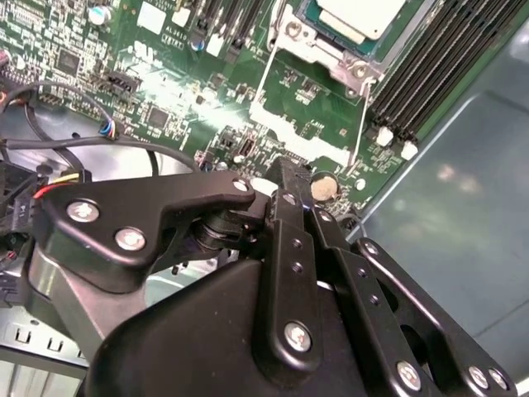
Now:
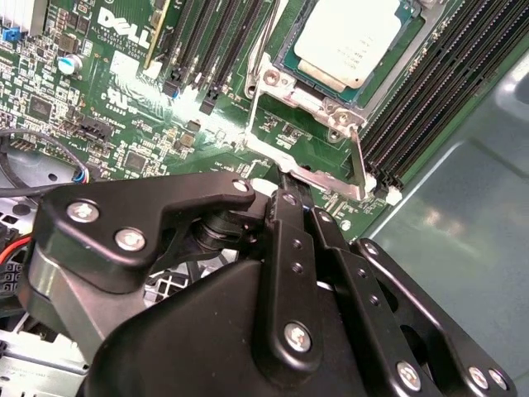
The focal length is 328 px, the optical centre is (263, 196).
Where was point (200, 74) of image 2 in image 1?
[225, 25]
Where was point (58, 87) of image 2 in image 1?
[86, 39]
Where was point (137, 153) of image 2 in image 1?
[160, 108]
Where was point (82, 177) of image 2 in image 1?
[108, 129]
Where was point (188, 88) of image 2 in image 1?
[214, 37]
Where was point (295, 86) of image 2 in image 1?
[316, 38]
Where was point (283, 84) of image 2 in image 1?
[304, 37]
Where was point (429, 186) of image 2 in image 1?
[443, 141]
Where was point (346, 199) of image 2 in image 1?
[362, 157]
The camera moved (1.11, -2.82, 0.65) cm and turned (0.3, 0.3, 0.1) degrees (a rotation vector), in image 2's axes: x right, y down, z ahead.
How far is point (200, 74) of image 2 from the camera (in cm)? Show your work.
Match in image 1: (225, 25)
Lens distortion: small
With the camera's turn undone = (225, 25) rotated by (-0.3, -0.3, -0.1) degrees = (223, 27)
Shift in y = 27 − 74 = -47 px
Pixels from centre = 27 − 196 = -169 px
Depth = (focal length × move down − pixels from centre × move ahead) ÷ shift = (328 × (-2.82) − (-169) × 0.65) ÷ (-47) = (-924.96 − (-109.85)) ÷ (-47) = -815.11 ÷ (-47) = 17.3 cm
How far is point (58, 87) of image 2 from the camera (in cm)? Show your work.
Match in image 1: (86, 39)
Lens distortion: small
With the camera's turn undone = (86, 39) rotated by (-0.3, -0.3, -0.1) degrees = (84, 41)
Shift in y = 41 − 87 = -46 px
Pixels from centre = 41 − 196 = -155 px
Depth = (focal length × move down − pixels from centre × move ahead) ÷ shift = (328 × (-2.82) − (-155) × 0.65) ÷ (-46) = (-924.96 − (-100.75)) ÷ (-46) = -824.21 ÷ (-46) = 17.9 cm
